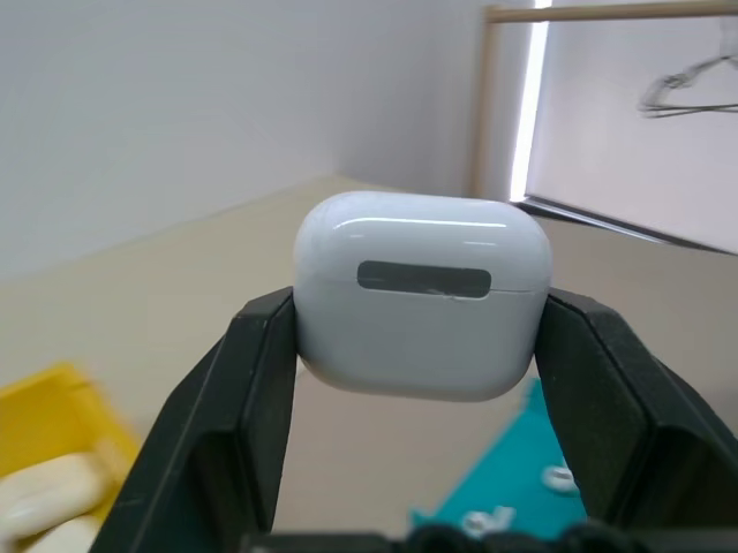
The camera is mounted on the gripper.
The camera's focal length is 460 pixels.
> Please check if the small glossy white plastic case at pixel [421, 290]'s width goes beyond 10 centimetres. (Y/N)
N
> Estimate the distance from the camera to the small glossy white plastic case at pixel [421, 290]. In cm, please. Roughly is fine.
Estimated at 8 centimetres.
